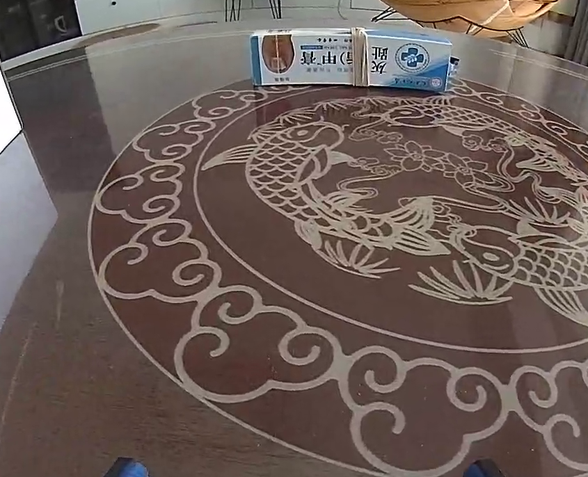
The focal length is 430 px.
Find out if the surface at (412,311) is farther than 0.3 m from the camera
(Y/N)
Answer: N
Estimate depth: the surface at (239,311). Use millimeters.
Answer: 155 mm
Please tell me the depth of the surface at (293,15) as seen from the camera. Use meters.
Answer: 2.457 m
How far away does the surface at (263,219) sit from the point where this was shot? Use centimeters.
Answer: 19.3 cm
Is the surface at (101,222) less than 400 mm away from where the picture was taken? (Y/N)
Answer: Y
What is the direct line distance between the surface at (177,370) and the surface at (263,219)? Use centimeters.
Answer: 8.1 cm
